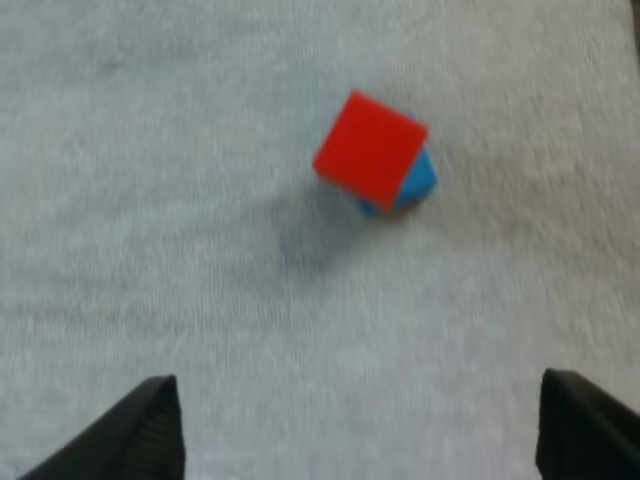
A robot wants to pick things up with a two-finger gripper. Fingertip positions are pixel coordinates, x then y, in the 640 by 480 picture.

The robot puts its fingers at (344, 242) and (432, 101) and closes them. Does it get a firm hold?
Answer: Yes

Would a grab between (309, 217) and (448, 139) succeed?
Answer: Yes

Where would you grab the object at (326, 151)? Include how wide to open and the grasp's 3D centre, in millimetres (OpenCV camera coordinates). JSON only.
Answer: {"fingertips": [[309, 130], [422, 189]], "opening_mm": 61, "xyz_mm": [18, -43, 290]}

